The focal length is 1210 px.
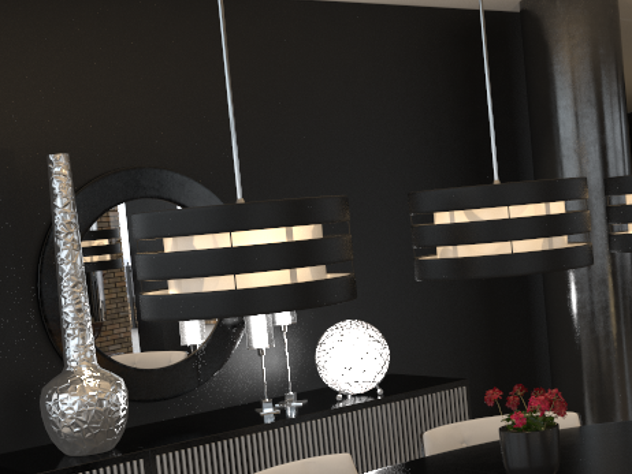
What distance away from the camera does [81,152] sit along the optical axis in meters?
5.44

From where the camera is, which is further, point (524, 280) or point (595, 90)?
point (524, 280)

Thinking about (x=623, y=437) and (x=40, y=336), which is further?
(x=40, y=336)

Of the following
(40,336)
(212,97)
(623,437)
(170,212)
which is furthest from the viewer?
(212,97)

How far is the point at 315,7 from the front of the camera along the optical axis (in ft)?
20.4

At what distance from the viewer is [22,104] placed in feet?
17.4

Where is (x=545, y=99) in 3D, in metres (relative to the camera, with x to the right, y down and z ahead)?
(1.26, -0.76, 6.58)

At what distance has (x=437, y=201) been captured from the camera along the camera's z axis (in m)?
3.40

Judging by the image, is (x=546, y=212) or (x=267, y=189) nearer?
(x=546, y=212)

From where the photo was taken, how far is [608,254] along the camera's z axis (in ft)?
21.3

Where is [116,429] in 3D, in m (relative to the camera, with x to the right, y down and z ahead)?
(-0.79, 0.77, 4.92)

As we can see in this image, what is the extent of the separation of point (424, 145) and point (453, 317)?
0.97m

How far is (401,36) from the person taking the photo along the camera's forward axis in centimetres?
655

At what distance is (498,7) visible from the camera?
6.90 metres

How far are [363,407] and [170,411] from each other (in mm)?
889

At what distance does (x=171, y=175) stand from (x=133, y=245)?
0.38m

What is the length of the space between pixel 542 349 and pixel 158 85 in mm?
2855

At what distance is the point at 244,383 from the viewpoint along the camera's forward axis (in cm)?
587

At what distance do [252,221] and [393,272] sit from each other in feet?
12.1

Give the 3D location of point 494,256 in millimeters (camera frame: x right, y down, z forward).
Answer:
(495, 53, 3322)

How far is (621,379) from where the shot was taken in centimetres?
650

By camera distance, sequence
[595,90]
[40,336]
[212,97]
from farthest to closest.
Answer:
[595,90]
[212,97]
[40,336]

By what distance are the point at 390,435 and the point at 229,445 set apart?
0.87m
